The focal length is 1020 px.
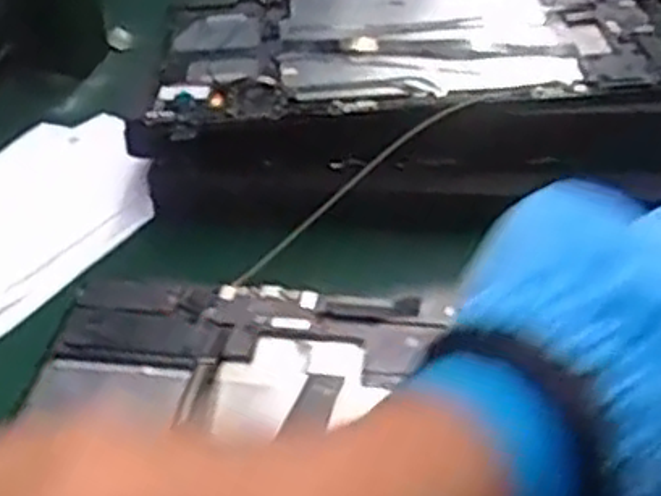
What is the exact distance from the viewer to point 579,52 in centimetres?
48.5

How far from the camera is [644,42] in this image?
0.491m

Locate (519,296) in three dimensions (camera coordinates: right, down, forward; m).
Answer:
(0.048, 0.012, 0.258)

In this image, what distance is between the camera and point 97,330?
371mm

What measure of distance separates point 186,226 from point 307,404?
160mm

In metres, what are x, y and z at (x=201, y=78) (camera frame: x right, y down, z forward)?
(-0.061, -0.080, 0.476)

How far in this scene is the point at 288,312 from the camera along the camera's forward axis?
1.235 ft

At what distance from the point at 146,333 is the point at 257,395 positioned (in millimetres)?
49

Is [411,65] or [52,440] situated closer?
[52,440]

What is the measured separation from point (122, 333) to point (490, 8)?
27.7cm

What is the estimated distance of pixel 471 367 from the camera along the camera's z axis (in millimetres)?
242

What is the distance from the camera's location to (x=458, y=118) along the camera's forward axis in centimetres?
45.0

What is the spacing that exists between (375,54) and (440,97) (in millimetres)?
58

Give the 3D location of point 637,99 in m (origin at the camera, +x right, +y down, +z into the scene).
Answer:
(0.135, -0.066, 0.448)

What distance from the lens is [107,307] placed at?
38.1cm

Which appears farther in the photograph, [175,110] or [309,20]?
[309,20]

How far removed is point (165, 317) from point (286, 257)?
9.5 cm

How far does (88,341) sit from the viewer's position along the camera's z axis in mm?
367

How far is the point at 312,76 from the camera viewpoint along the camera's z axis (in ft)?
1.570

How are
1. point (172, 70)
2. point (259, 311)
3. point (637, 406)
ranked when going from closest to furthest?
point (637, 406), point (259, 311), point (172, 70)

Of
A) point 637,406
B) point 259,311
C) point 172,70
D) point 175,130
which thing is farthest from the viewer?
point 172,70

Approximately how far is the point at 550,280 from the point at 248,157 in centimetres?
23.1

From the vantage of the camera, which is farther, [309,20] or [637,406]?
[309,20]
